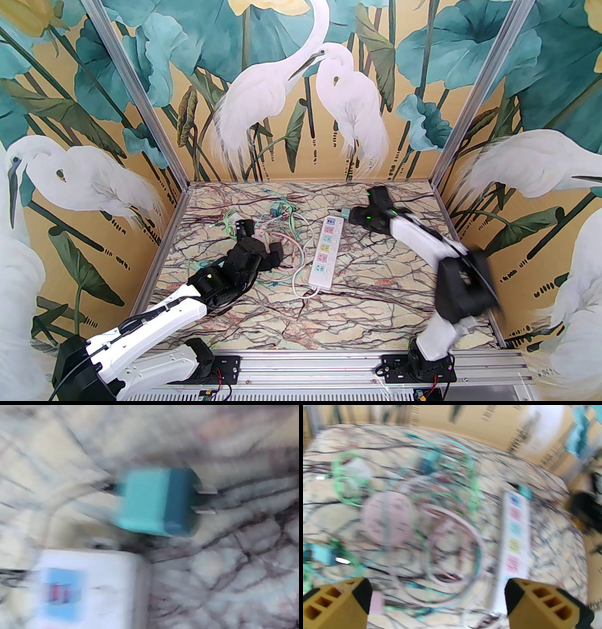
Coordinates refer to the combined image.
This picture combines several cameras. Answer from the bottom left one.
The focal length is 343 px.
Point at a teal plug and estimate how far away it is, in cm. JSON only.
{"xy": [158, 502], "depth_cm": 20.5}
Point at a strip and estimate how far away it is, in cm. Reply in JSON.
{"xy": [84, 621], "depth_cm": 19.7}
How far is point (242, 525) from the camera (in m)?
0.216
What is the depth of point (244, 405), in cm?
23.6
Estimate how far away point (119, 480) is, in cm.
24.9
